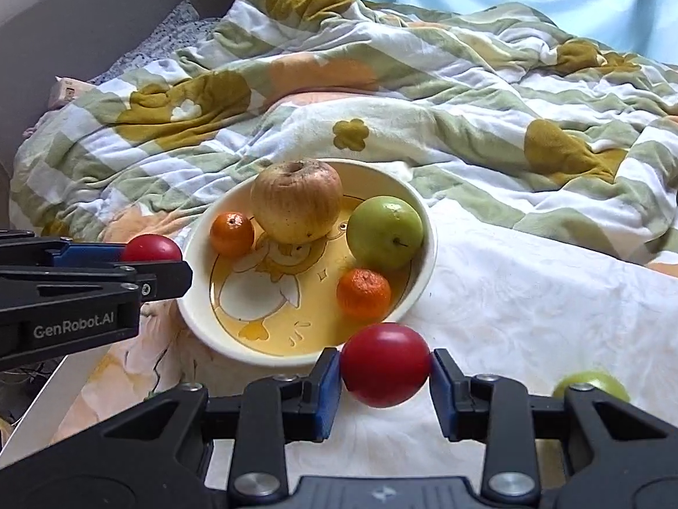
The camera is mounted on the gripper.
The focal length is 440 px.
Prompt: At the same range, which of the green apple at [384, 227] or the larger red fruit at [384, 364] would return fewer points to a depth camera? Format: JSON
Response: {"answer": "the larger red fruit"}

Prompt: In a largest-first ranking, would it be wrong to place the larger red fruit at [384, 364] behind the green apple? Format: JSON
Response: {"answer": "no"}

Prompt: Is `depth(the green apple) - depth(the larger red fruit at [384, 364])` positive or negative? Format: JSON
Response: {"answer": "positive"}

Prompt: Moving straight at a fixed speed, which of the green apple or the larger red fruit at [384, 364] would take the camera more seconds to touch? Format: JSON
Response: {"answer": "the green apple"}

